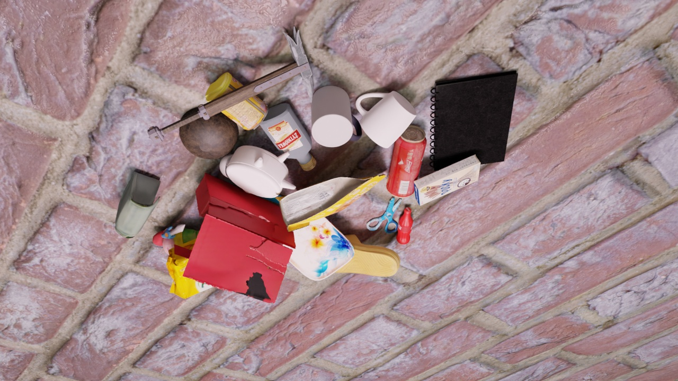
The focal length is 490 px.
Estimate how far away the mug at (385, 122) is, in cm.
97.2
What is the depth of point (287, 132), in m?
0.998
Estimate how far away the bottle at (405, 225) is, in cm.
124.2
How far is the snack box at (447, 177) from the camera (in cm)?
109.2
